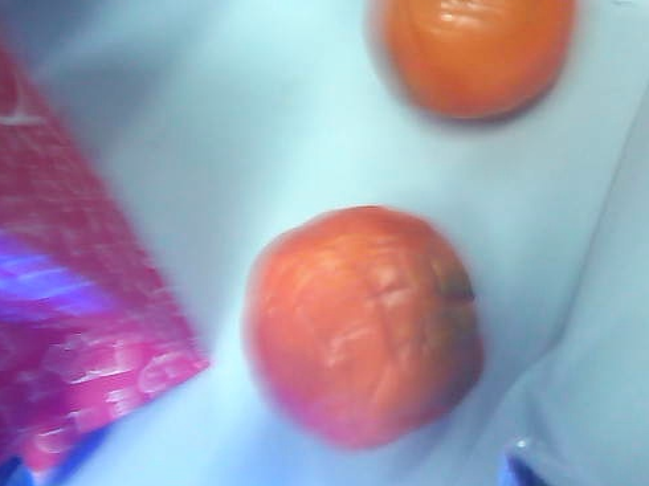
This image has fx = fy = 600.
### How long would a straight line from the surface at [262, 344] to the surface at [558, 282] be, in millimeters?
108

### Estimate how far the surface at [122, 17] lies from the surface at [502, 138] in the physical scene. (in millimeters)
260

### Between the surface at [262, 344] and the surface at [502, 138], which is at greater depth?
surface at [502, 138]

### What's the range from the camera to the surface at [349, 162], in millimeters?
268

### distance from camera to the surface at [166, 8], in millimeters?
364

